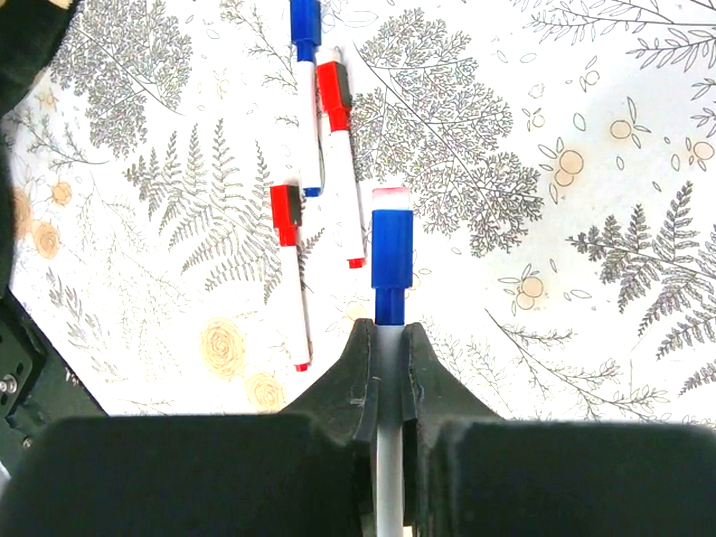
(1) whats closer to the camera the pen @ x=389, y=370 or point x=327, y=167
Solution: The pen @ x=389, y=370
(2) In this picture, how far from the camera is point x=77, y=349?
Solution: About 371 mm
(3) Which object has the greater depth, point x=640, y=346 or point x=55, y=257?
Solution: Point x=55, y=257
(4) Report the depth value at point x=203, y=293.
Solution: About 314 mm
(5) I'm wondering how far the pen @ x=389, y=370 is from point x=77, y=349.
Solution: About 345 mm
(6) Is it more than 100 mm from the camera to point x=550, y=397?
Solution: Yes
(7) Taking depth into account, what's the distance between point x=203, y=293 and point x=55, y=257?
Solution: About 142 mm
